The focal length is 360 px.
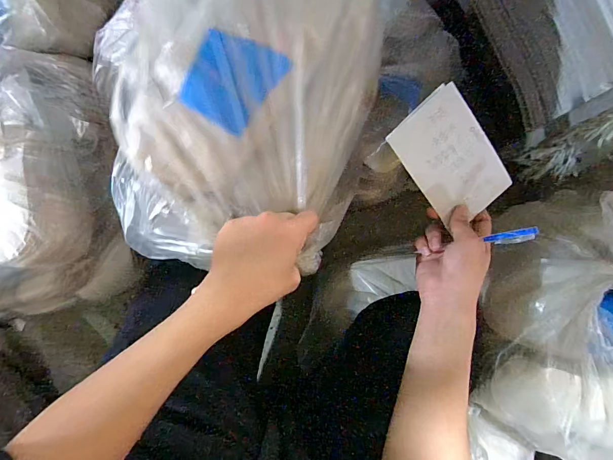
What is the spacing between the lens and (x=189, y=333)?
12.49 inches

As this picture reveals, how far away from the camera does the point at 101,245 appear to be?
20.90 inches

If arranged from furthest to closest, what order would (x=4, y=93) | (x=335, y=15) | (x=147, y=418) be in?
(x=4, y=93)
(x=335, y=15)
(x=147, y=418)

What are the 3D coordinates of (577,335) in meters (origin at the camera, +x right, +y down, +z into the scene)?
(0.307, 0.120, 0.405)

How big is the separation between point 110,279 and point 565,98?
0.814m

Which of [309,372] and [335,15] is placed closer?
[335,15]

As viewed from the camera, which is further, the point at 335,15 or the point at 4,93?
the point at 4,93

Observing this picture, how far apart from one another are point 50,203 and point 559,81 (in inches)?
31.96

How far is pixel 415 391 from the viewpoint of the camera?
0.371 m

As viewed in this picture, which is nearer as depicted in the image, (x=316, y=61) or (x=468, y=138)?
(x=316, y=61)

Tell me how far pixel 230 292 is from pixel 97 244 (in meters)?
0.301

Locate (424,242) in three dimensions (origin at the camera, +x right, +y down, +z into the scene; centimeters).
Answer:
(14.5, 1.5, 43.9)

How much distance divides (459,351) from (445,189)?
187mm

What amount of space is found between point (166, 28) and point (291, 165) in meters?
0.169

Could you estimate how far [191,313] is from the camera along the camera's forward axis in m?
0.323

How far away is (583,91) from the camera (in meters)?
0.556

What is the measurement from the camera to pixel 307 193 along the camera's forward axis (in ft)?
1.344

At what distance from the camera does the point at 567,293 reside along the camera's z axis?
418mm

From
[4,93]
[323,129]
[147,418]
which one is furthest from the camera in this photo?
[4,93]

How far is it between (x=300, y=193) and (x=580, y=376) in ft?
1.247

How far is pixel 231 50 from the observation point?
318mm

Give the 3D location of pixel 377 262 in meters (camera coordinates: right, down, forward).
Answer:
(0.121, 0.056, 0.615)

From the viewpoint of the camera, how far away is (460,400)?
0.358m
